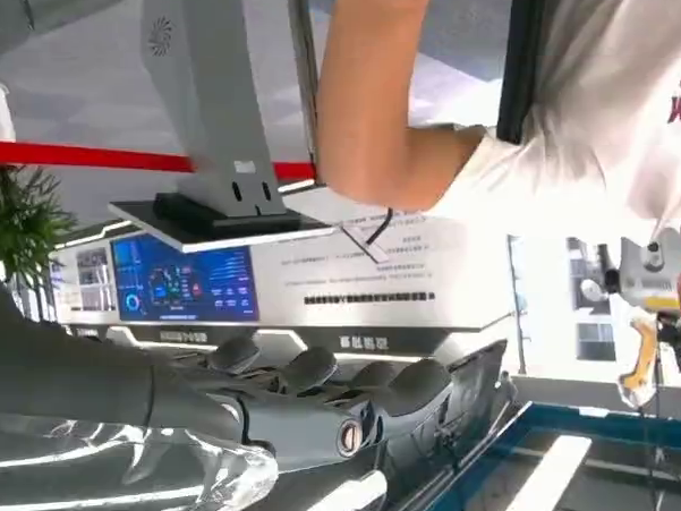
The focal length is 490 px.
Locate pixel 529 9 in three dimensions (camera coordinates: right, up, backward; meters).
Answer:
(0.204, 0.268, -0.553)

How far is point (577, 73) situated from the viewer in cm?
57.3

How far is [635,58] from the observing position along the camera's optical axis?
0.542 metres

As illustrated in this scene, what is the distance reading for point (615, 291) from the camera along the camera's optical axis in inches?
70.55

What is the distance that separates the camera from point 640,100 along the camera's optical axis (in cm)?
54.6

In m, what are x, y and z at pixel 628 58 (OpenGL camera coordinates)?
(0.302, 0.208, -0.545)

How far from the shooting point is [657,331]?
158.0cm

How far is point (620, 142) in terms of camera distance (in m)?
0.566

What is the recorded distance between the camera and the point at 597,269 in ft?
6.066

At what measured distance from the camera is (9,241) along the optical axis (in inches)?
92.01

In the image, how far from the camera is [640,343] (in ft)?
5.154
